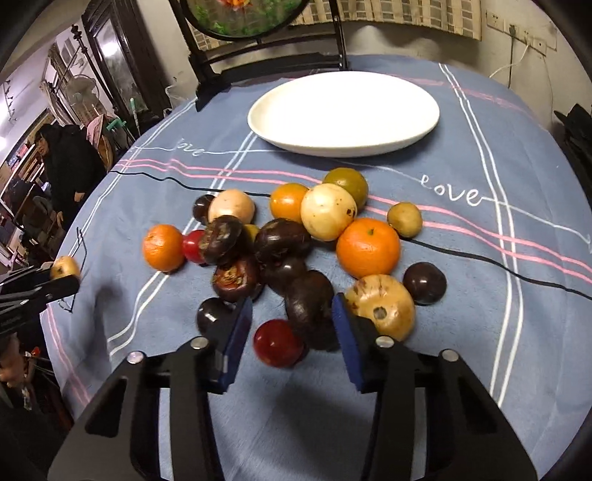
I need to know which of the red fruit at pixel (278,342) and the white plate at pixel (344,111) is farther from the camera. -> the white plate
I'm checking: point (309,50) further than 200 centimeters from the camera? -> no
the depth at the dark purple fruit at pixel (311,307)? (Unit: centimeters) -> 12.0 centimeters
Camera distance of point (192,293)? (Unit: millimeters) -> 183 millimeters
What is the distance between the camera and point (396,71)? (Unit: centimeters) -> 33.3 centimeters
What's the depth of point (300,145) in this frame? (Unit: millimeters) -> 203 millimeters
